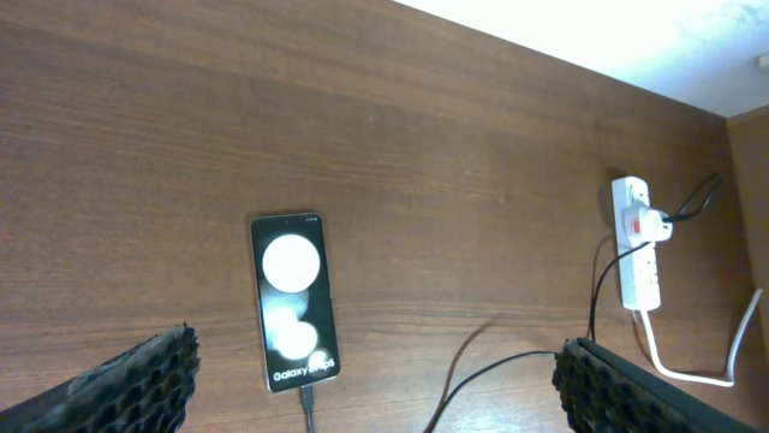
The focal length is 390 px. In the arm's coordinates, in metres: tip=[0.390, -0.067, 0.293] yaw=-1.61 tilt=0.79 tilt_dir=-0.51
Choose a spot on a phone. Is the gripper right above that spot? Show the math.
Phone: pixel (286, 235)
Spot straight below the gripper: (246, 317)
Offset right in the picture ≈ 0.031 m
Offset up in the picture ≈ 0.080 m
Picture right, in the arm's axes = (cos(yaw), sin(yaw)) = (cos(-1.61), sin(-1.61)) = (-0.039, -0.999)
Picture up, in the arm's axes = (-sin(yaw), cos(yaw)) = (0.999, -0.039)
Move = offset right × picture right + offset up × picture up = 0.031 × (-0.039, -0.999) + 0.080 × (0.999, -0.039) = (0.079, -0.034) m
New position = tip + move = (0.390, -0.067) + (0.079, -0.034) = (0.469, -0.101) m
Distance to move = √(0.079² + (-0.034)²) = 0.086 m
Lined up (within 0.02 m)? 0.086 ≥ 0.02, so no
